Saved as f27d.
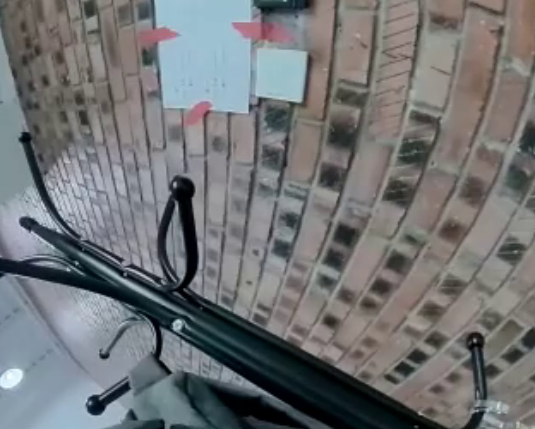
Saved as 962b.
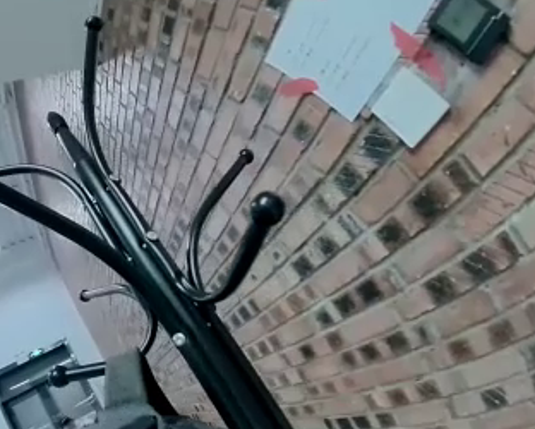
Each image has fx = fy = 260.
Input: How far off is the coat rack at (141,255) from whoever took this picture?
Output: 22.0 centimetres
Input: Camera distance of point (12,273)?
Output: 365.7 centimetres
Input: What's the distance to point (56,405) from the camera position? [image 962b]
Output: 279.8 centimetres
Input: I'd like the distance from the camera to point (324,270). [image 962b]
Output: 56.4 centimetres
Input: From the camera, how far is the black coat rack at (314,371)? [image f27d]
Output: 21.0 centimetres
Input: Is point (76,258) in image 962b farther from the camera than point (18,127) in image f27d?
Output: Yes
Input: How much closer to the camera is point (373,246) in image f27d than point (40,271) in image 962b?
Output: 351.7 centimetres
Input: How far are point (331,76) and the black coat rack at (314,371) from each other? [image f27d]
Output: 43.7 centimetres
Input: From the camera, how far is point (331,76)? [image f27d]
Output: 45.0 centimetres
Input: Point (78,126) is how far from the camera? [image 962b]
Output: 122.9 centimetres
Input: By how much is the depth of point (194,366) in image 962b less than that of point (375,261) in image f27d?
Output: 36.9 centimetres
